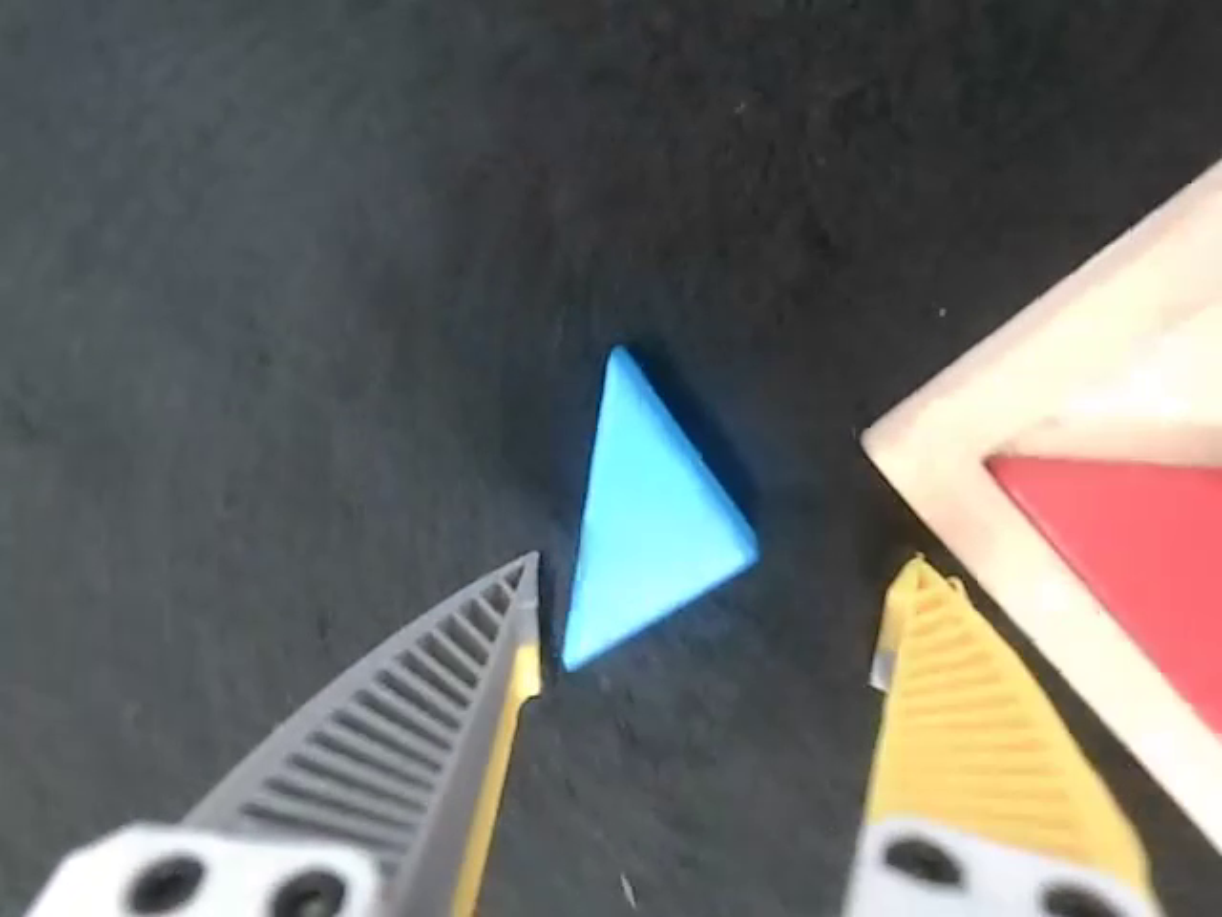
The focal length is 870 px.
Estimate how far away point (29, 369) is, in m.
0.131
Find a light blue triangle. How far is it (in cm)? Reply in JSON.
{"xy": [650, 514], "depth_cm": 11.2}
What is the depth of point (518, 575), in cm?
12.1
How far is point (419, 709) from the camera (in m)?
0.095
